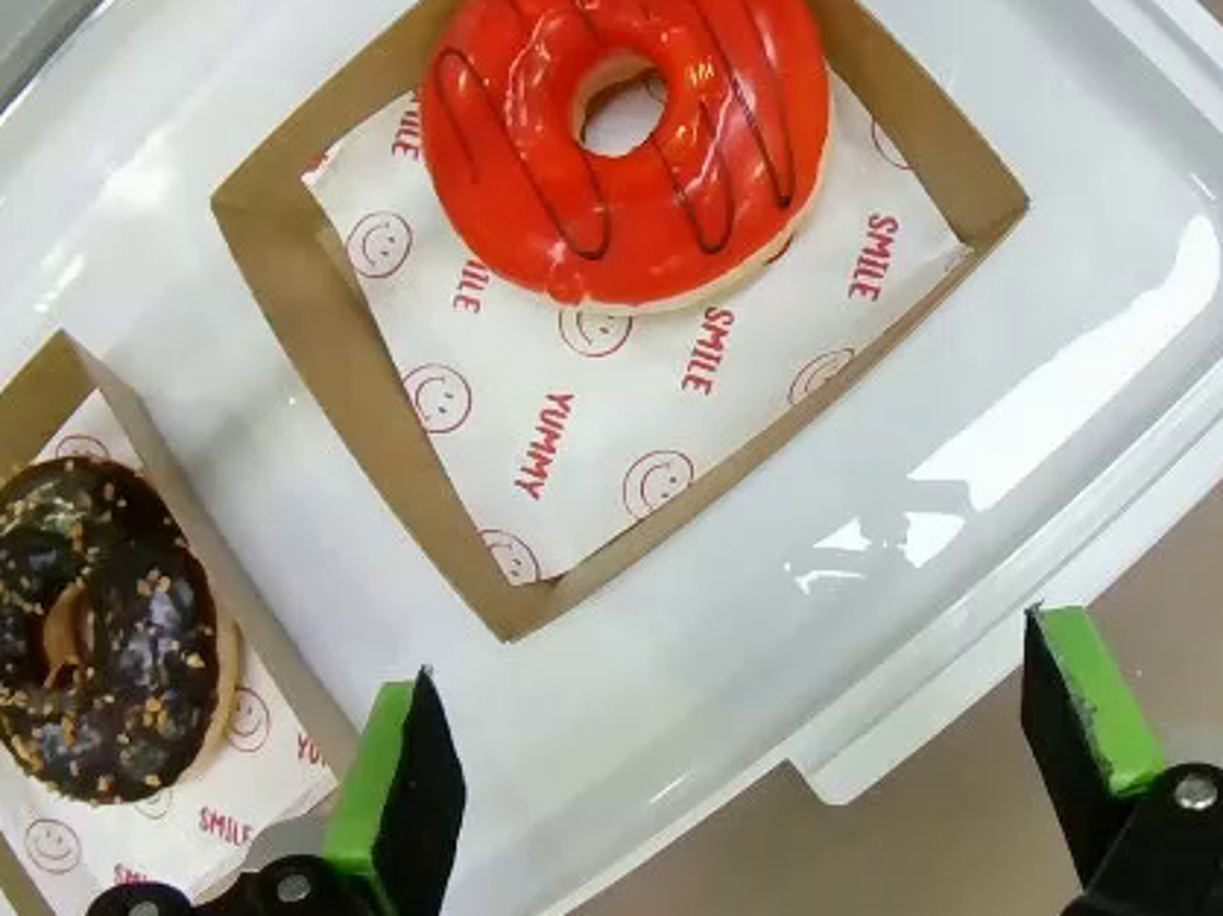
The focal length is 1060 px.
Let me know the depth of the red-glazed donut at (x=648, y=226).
~21.7 cm

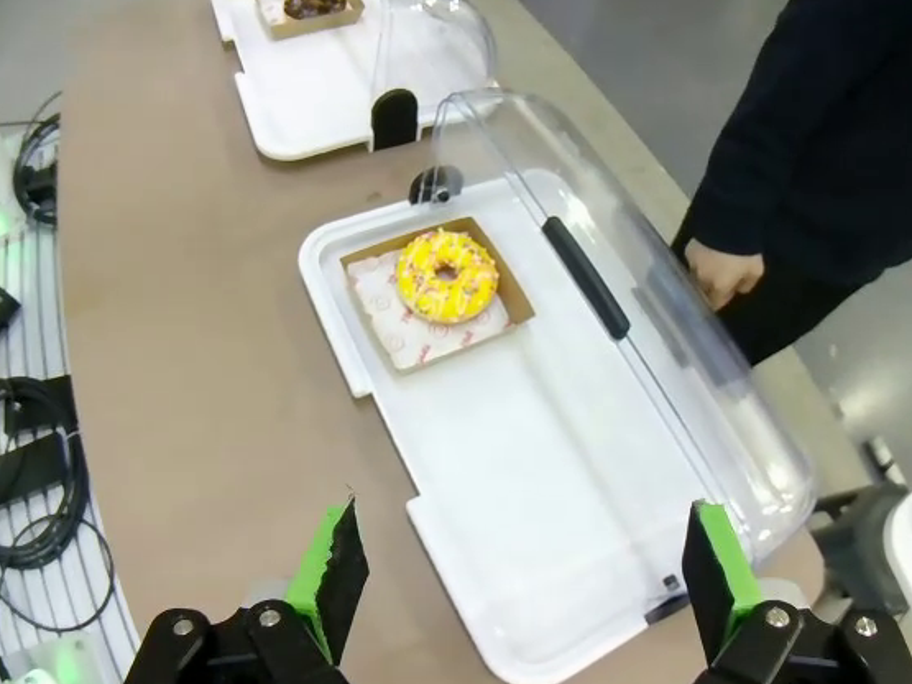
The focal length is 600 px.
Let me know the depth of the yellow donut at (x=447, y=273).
~56.0 cm

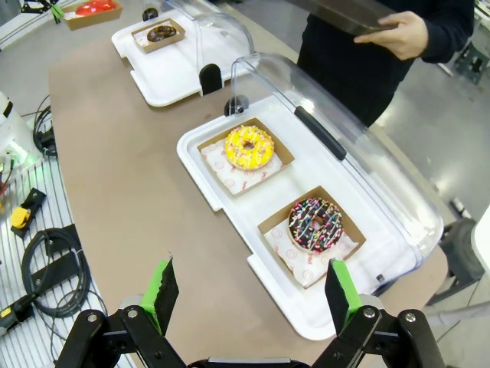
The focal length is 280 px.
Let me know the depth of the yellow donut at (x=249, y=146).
~52.6 cm

